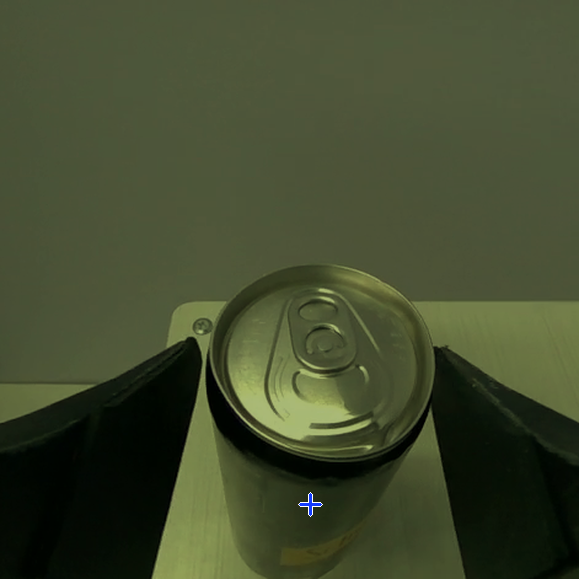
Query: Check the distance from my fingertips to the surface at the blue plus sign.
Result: 4.7 cm
